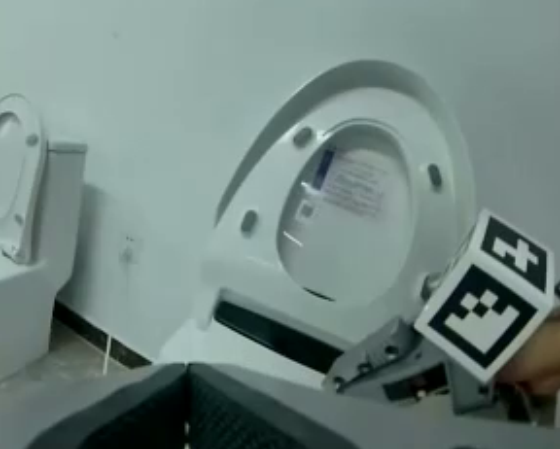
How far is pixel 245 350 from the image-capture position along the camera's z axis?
466mm

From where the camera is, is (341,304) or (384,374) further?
(341,304)

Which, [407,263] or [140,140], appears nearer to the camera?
[407,263]

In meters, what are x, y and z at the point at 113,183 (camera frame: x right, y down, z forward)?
(-0.467, -0.121, 0.738)

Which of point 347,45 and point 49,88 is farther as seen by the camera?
point 49,88

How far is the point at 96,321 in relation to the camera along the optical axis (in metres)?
0.829

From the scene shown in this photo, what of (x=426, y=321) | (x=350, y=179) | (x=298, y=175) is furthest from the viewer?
(x=350, y=179)

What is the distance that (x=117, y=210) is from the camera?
0.749 metres

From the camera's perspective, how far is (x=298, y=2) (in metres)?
0.587

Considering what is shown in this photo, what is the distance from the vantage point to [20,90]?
75.5 centimetres

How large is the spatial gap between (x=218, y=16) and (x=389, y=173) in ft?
1.748

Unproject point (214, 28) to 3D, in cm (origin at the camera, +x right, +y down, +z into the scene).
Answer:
(-13.1, -48.1, 62.6)

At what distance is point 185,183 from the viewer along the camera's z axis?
2.289 ft

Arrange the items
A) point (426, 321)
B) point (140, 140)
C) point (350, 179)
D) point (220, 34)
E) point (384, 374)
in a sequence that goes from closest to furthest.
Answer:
point (426, 321), point (384, 374), point (350, 179), point (220, 34), point (140, 140)

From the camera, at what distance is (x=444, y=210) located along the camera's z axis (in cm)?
47.2

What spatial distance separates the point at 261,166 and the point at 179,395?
447 millimetres

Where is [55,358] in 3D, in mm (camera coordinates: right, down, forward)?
(-703, 460, 718)

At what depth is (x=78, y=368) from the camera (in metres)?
0.736

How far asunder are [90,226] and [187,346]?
22.18 inches

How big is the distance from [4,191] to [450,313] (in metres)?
0.885

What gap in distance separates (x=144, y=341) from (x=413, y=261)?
2.496ft

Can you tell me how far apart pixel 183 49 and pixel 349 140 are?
0.468 metres

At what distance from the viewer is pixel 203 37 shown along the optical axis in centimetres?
63.5
